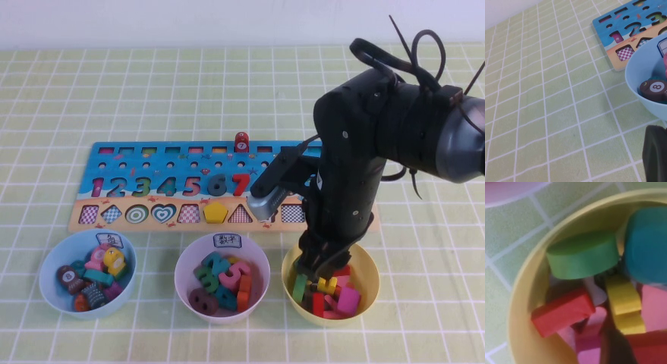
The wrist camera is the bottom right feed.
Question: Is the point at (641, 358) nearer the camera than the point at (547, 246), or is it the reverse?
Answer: The point at (641, 358).

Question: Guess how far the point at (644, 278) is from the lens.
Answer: Roughly 6.1 inches.

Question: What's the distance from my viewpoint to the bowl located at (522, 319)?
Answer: Roughly 6.4 inches.

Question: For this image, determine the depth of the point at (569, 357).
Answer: Roughly 7.4 inches.

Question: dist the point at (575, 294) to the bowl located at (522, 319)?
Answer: Roughly 1.2 inches.

